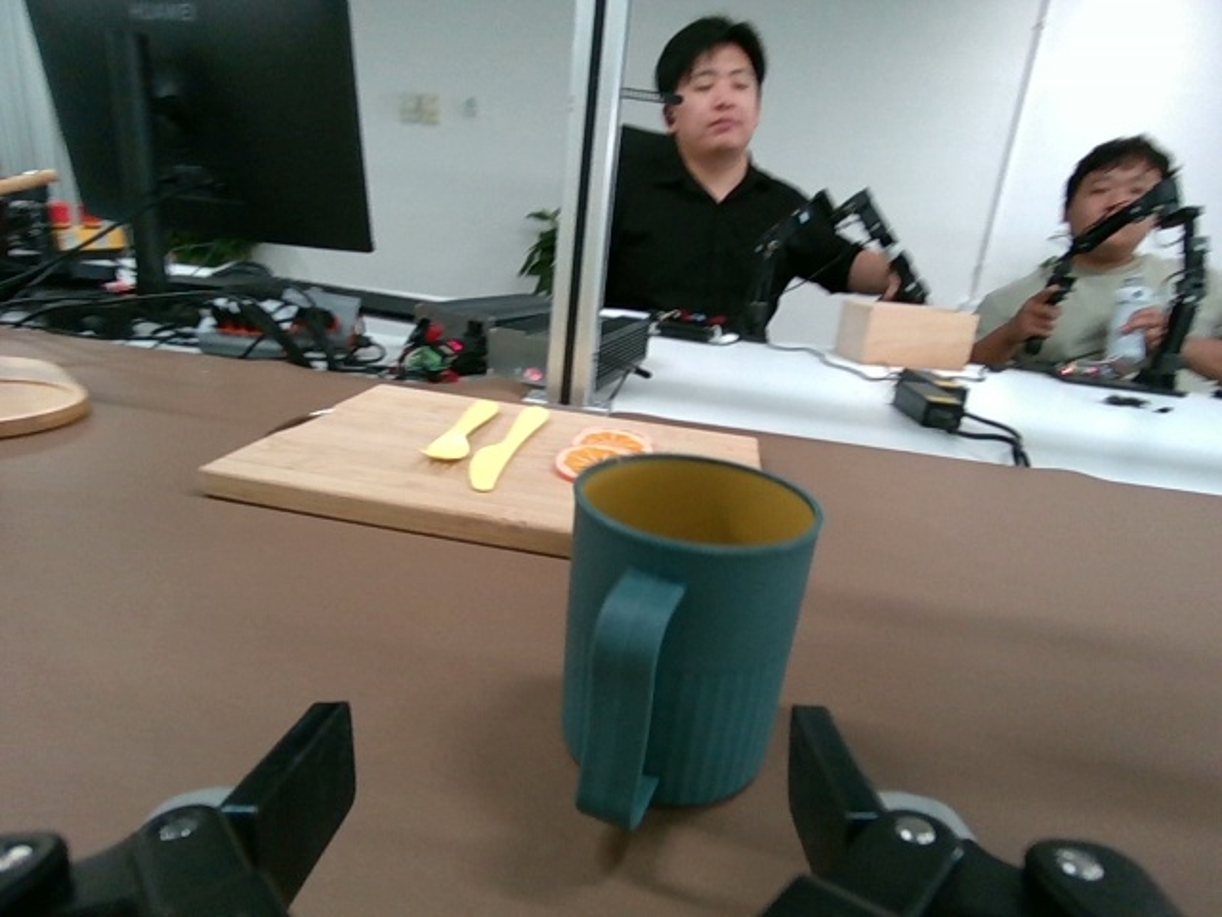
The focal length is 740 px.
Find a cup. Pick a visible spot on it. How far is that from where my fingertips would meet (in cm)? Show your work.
Where the fingertips would meet: pixel (570, 746), depth ~ 16.4 cm
Cup: pixel (695, 631), depth ~ 21.2 cm
Forward = object depth - fingertip depth = 21.2 - 16.4 = 4.8 cm
Right of the fingertips ~ 3.3 cm
Down from the fingertips ~ -1.5 cm
Straight-line distance = sqrt(forward**2 + right**2 + down**2) = sqrt(4.8**2 + 3.3**2 + (-1.5)**2) = 6.0 cm
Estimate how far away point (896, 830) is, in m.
0.104
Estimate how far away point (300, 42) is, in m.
0.841
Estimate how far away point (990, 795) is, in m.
0.262
